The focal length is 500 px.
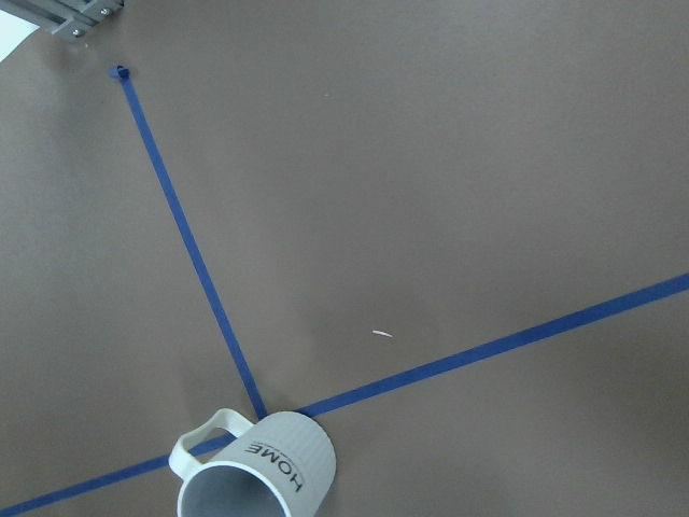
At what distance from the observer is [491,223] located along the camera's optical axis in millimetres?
348

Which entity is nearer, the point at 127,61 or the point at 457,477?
the point at 457,477

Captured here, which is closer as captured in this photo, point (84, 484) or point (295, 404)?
point (295, 404)

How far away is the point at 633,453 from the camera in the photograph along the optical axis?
13.08 inches

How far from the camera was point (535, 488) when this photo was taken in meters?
0.35

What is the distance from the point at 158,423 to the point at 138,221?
0.597 ft

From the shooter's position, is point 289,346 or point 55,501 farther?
point 55,501

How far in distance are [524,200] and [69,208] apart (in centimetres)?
39.4

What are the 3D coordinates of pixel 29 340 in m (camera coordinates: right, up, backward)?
(-0.309, -0.082, -0.485)

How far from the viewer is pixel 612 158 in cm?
32.2

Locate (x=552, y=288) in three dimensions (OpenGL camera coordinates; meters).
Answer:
(0.141, -0.021, -0.339)

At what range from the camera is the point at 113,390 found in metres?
0.46

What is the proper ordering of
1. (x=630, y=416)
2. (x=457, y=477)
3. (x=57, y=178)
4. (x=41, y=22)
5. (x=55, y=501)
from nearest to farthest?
(x=630, y=416) → (x=457, y=477) → (x=41, y=22) → (x=57, y=178) → (x=55, y=501)

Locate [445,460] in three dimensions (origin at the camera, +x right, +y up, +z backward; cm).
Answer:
(7.4, -15.2, -37.1)

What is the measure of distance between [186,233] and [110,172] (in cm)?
9.3

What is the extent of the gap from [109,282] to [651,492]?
0.46 metres

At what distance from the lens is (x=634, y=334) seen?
327 millimetres

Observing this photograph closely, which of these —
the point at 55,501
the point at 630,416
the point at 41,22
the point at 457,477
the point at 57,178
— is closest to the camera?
the point at 630,416

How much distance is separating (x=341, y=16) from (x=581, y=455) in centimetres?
35.6

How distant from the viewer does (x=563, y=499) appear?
0.35 m

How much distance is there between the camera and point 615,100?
319 millimetres

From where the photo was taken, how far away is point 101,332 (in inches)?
18.00

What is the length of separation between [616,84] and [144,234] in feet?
1.24
